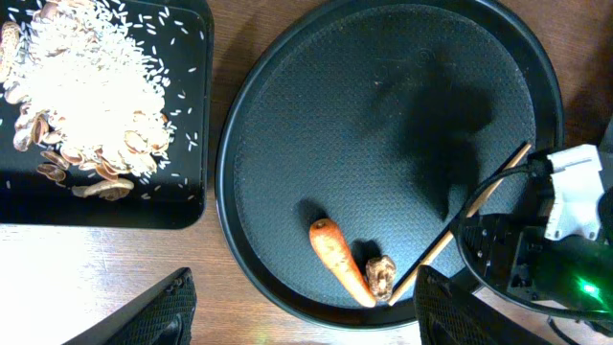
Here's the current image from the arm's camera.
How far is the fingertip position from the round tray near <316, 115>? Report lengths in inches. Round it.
8

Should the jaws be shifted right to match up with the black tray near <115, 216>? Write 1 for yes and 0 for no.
0

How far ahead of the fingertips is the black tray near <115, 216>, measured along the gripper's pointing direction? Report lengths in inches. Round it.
6

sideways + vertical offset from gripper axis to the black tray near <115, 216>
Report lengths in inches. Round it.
7 left, 3 down

